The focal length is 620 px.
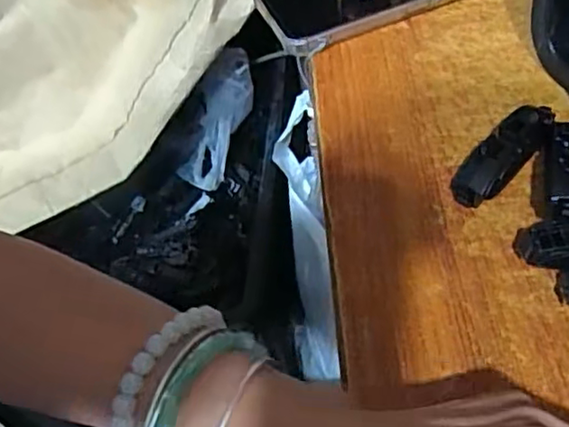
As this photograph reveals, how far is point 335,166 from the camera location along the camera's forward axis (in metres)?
0.323

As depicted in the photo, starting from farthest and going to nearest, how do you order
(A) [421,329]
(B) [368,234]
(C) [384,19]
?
(C) [384,19]
(B) [368,234]
(A) [421,329]

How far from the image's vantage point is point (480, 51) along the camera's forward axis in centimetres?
36.6

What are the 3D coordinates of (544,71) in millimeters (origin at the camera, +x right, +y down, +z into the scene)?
(153, -83, 343)

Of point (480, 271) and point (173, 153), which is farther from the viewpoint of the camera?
point (173, 153)

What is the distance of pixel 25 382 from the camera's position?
0.866 feet

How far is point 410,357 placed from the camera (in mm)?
254

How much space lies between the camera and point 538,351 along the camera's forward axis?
244mm

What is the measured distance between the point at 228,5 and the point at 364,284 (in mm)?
472

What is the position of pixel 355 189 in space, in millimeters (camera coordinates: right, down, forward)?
(37, -13, 316)

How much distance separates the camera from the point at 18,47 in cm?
74.6

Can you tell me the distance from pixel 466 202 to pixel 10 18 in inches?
24.95

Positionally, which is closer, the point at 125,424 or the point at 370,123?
the point at 125,424

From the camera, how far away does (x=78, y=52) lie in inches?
29.74

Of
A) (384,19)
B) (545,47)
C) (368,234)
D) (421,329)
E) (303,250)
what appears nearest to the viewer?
(421,329)

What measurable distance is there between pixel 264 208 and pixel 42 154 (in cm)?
27.8

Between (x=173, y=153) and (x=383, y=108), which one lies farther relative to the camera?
(x=173, y=153)

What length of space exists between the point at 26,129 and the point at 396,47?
54.6cm

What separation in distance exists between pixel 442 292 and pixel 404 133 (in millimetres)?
103

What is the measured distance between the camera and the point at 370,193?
312mm

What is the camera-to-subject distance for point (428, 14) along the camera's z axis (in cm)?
39.9

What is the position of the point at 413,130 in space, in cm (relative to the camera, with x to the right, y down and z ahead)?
(7.2, -4.6, 33.4)

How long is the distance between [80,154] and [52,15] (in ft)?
0.536
